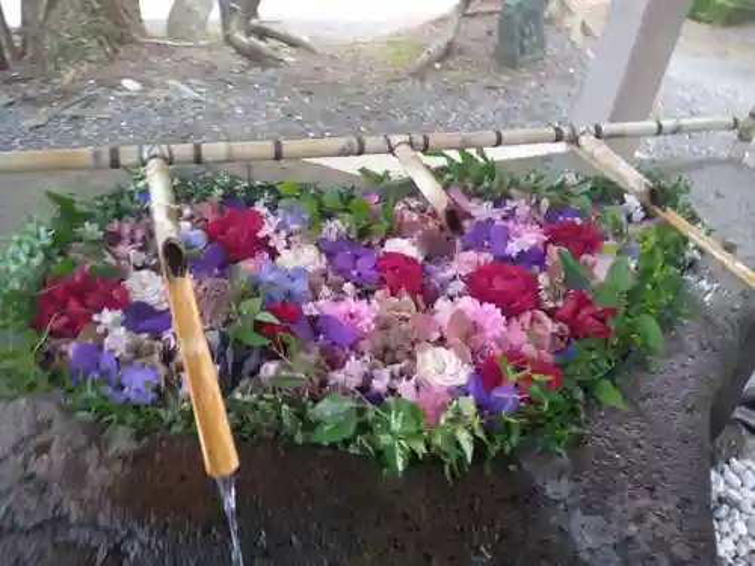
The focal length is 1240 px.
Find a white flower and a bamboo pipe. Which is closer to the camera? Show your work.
White flower: at (441, 367), depth ≈ 142.8 cm
Bamboo pipe: at (189, 328), depth ≈ 121.8 cm
Compare the depths: 121.8 < 142.8
Closer: bamboo pipe
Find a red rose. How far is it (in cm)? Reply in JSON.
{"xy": [76, 302], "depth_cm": 147.7}
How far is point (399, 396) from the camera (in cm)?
140.1
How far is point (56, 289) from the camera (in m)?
1.49
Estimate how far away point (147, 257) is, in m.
1.60
